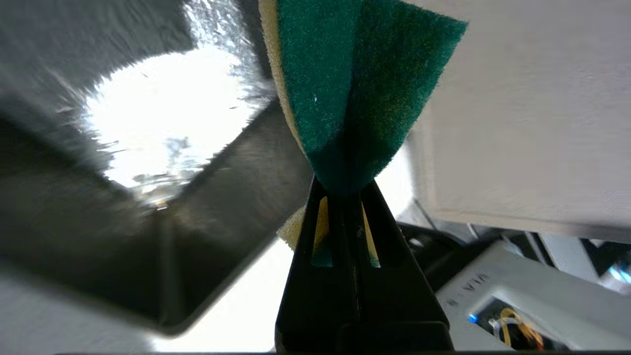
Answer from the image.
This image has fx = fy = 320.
[request] Say whether the spot at [122, 253] sits closer to the lens than the spot at [118, 96] does. Return a boolean.
[reply] True
[request] What distance separates the spot at [238, 330] from the camera?
[reply] Its depth is about 32.0 cm.
[request] need distance the spot at [118, 96] to the spot at [287, 164]
[reply] Close to 23.2 cm.
